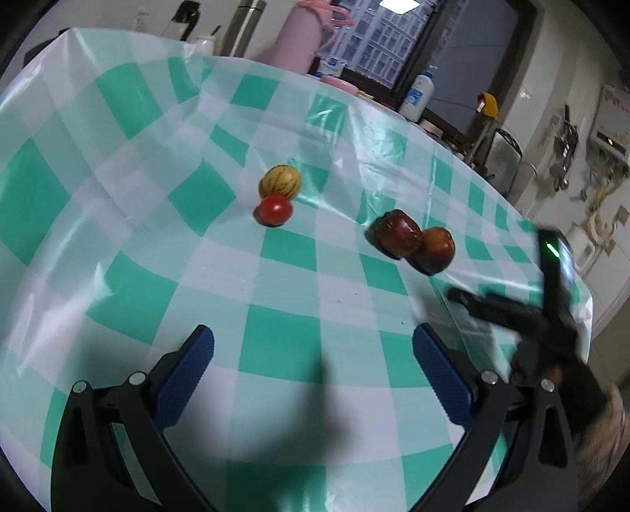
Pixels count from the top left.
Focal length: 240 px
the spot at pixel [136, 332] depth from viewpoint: 5 inches.
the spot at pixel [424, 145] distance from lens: 14 inches.
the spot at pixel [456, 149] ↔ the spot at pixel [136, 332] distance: 50 inches.
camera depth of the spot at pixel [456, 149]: 37 inches.
